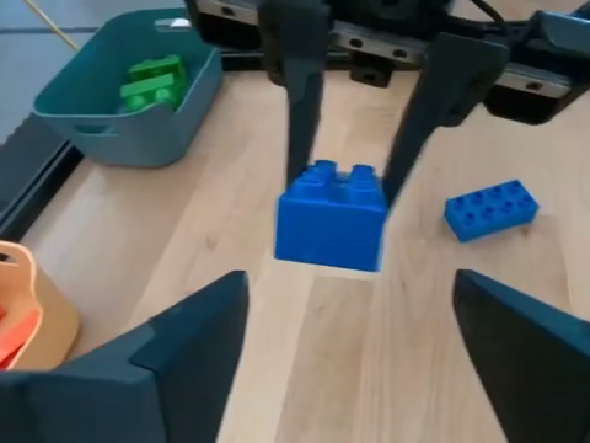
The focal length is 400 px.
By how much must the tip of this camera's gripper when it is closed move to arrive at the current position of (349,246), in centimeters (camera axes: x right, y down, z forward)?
(0.0, -1.3, 0.7)

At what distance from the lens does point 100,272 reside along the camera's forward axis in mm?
361

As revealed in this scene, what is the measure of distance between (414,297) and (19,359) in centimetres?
27.0

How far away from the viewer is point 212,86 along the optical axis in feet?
1.556

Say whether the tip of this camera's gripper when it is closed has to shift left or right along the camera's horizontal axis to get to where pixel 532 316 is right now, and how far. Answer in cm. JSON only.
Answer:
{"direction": "right", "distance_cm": 3.0}

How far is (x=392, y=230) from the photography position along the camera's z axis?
1.086 feet

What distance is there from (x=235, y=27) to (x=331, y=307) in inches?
7.76

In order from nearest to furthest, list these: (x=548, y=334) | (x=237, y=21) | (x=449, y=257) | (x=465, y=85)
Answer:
(x=548, y=334) → (x=465, y=85) → (x=237, y=21) → (x=449, y=257)

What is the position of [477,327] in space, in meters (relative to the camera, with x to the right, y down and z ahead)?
(0.043, 0.025, 0.091)

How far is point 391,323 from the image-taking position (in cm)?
28.3

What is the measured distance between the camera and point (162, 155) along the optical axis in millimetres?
416

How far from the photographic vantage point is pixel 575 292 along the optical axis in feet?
0.887

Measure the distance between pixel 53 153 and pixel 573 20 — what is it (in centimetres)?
47.8

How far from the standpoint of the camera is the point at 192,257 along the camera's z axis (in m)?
0.352

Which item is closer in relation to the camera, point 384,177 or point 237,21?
point 384,177

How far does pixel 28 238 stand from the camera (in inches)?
15.83

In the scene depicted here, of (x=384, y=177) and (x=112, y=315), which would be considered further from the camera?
(x=112, y=315)

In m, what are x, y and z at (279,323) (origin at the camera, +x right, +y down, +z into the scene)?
(-0.011, 0.076, 0.299)

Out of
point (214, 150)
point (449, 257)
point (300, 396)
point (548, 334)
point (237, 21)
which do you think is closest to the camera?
point (548, 334)

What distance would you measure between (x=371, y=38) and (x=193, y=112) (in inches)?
11.65

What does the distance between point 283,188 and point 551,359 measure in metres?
0.326

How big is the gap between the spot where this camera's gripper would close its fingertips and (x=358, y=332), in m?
0.187

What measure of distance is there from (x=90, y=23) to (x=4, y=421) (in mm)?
3322

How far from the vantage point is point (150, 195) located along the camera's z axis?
1.346 feet

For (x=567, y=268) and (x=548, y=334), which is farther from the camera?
(x=567, y=268)

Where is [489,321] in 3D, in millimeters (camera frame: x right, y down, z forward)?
(43, 22, 86)

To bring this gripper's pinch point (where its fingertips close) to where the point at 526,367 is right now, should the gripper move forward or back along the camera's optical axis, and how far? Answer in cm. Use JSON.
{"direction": "back", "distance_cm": 3.6}
